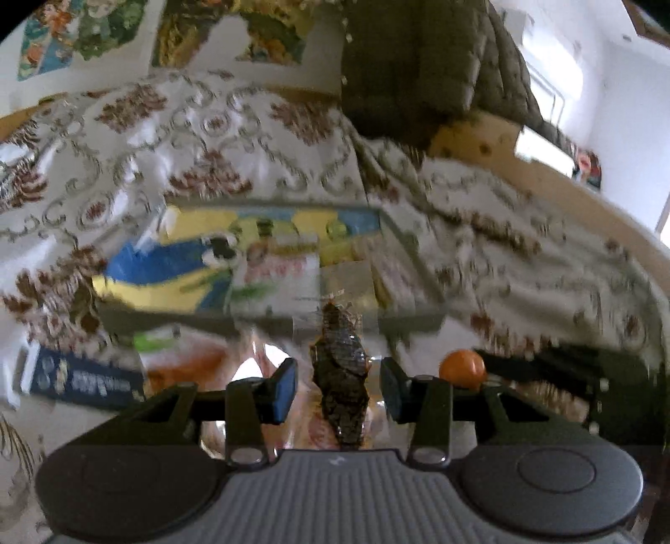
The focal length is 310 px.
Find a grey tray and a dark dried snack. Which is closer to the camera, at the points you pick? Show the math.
Grey tray: pixel (168, 320), depth ≈ 23.1 cm
Dark dried snack: pixel (340, 368), depth ≈ 14.6 cm
Depths: 14.6 < 23.1
Closer to the camera: dark dried snack
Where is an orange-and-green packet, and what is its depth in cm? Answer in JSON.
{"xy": [180, 352], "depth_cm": 21.4}
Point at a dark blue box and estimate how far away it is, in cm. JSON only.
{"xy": [84, 377], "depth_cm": 16.9}
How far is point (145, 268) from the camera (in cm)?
30.8
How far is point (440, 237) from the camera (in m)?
0.452
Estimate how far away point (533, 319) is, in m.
0.344
